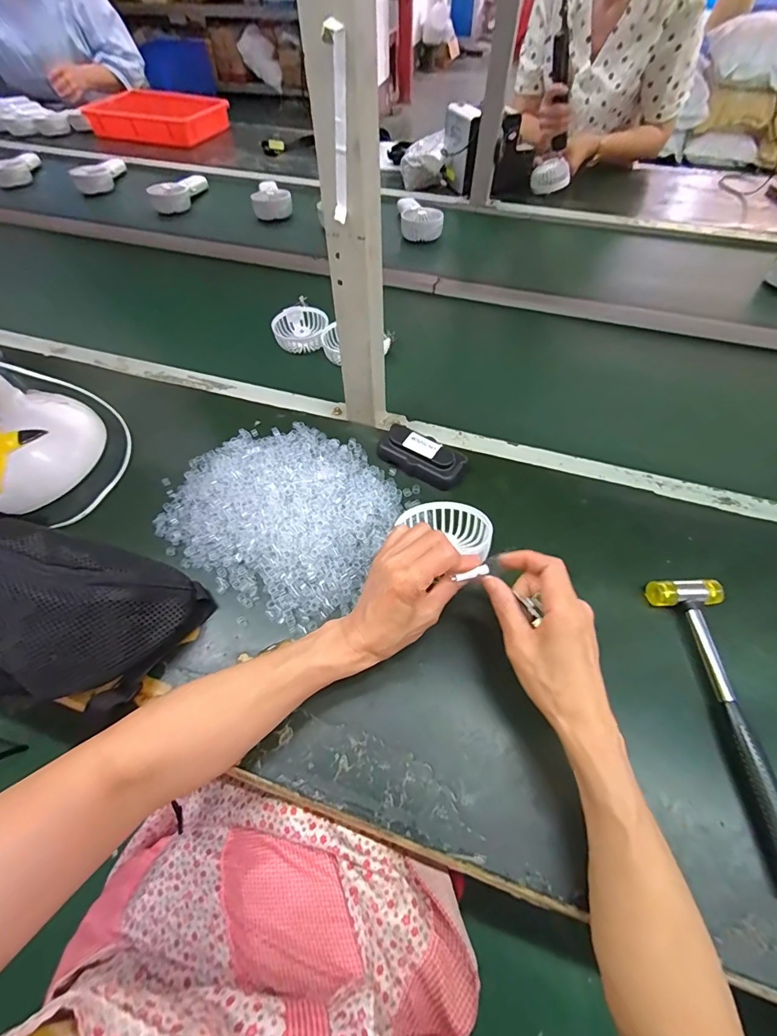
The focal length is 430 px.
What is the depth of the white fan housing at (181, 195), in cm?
103.3
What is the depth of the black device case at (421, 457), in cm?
51.4
